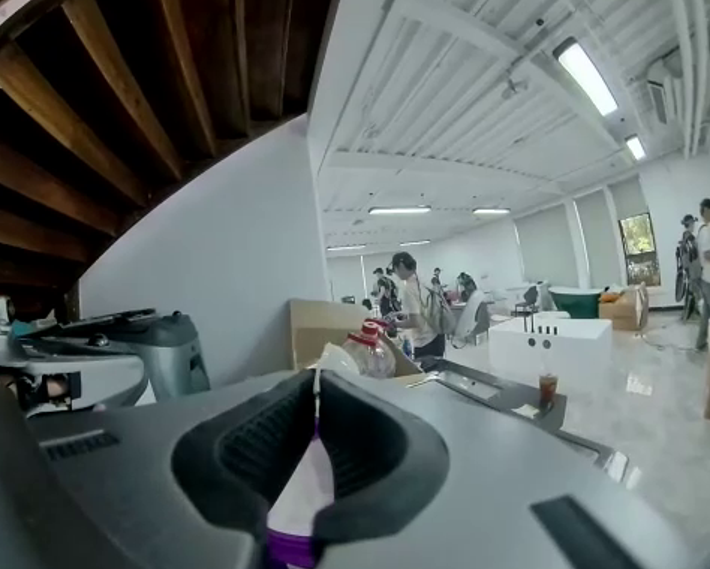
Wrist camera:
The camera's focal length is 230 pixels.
- Which is closer to the camera if you compare the spot at <375, 135> and the spot at <205, 375>? Reply in plain English.
- The nearer one is the spot at <205, 375>.
- Which is closer to the camera if you compare the spot at <228, 111> and the spot at <499, 231>? Reply in plain English.
- The nearer one is the spot at <228, 111>.
- Which is closer to the camera if you compare the spot at <358, 51> and the spot at <460, 141>? Reply in plain English.
- The nearer one is the spot at <358, 51>.
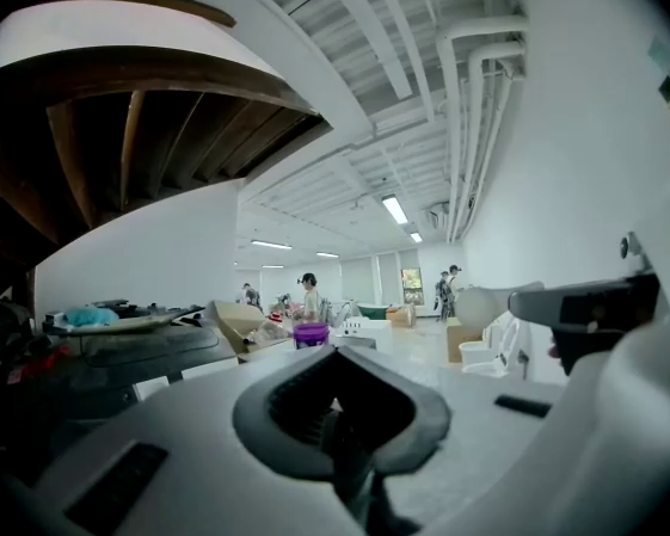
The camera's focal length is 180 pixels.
- Which is closer to the camera if you compare the spot at <444, 186> and the spot at <404, 305>? Reply in plain English.
- The nearer one is the spot at <444, 186>.
- Which is closer to the camera if you compare the spot at <416, 109> and the spot at <210, 272>? Reply in plain English.
- The nearer one is the spot at <416, 109>.
- Which is closer to the camera if you compare the spot at <221, 201> and the spot at <374, 299>? Reply in plain English.
- The nearer one is the spot at <221, 201>.
